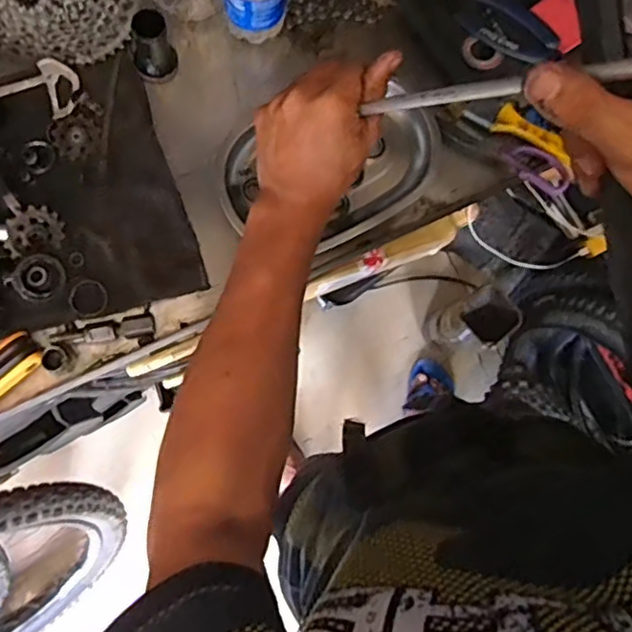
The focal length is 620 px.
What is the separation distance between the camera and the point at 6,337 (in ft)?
1.863

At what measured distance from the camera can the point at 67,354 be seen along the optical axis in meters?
0.573

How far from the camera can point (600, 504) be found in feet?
1.387

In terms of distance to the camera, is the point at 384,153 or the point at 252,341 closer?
the point at 252,341

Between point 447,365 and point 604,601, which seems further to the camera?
point 447,365

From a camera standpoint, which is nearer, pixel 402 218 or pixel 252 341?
pixel 252 341

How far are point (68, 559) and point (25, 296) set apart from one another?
95.7 centimetres

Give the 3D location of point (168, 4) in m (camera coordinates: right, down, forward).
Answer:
(-0.155, -0.328, 0.615)

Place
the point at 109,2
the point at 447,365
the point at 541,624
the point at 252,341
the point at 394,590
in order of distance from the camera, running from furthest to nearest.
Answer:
the point at 447,365, the point at 109,2, the point at 252,341, the point at 394,590, the point at 541,624

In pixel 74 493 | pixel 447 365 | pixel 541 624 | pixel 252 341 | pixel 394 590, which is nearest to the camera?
pixel 541 624

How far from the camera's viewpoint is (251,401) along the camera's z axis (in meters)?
0.410

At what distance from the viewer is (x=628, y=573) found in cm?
28.6

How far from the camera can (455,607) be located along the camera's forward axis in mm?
275

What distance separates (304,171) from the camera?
1.445 ft

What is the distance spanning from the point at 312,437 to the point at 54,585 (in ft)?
1.963

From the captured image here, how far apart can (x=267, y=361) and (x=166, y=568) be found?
13.6cm

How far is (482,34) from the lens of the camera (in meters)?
0.586

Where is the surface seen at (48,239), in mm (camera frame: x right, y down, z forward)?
(-255, -74, 571)

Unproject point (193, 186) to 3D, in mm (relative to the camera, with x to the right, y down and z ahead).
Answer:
(-126, -133, 616)

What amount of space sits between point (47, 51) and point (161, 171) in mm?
167

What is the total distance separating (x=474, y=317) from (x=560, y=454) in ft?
2.132

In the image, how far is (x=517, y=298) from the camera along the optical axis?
117.7cm

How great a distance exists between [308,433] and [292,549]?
32.11 inches
